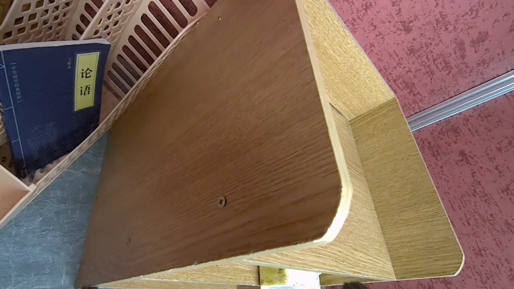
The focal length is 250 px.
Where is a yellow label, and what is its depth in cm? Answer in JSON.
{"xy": [87, 59], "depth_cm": 33.5}
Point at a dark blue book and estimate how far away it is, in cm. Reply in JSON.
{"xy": [46, 75], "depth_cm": 30.7}
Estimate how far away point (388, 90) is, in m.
0.404
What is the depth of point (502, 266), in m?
0.589
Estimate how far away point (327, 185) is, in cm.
12.4
